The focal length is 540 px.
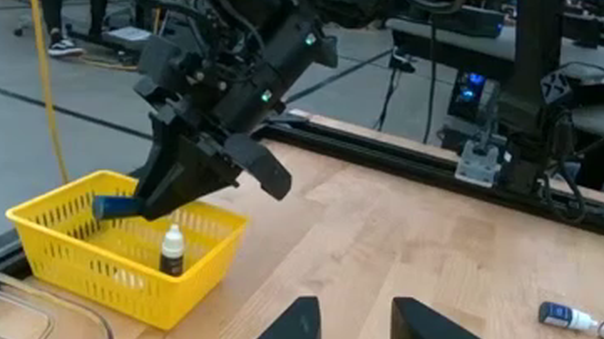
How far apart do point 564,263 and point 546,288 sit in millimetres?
75

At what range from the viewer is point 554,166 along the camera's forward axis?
0.704 m

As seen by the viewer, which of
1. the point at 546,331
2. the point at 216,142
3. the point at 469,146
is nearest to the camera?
the point at 216,142

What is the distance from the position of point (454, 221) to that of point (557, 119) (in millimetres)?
182

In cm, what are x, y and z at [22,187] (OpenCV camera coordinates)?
(-114.9, 7.9, 222.6)

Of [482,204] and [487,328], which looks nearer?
[487,328]

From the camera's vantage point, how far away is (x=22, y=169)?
7.772 ft

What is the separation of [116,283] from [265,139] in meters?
0.448

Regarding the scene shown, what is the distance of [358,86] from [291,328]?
4238mm

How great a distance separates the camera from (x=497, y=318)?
0.471 meters

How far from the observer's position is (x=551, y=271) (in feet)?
1.863

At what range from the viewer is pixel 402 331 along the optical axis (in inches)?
3.64

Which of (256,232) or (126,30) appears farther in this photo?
(126,30)

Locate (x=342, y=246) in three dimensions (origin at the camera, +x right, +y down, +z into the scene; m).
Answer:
(0.041, 0.079, 0.547)

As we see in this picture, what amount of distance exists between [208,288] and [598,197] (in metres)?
0.608

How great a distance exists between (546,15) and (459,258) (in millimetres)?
287

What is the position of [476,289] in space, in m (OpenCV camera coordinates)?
(0.166, 0.116, 0.508)

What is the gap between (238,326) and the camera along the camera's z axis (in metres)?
0.408

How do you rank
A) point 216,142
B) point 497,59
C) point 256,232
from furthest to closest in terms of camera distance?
point 497,59 → point 256,232 → point 216,142

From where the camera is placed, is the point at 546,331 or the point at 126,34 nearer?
the point at 546,331

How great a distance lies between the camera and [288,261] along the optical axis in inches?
19.85

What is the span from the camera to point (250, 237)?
0.533m

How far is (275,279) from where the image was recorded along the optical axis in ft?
1.555
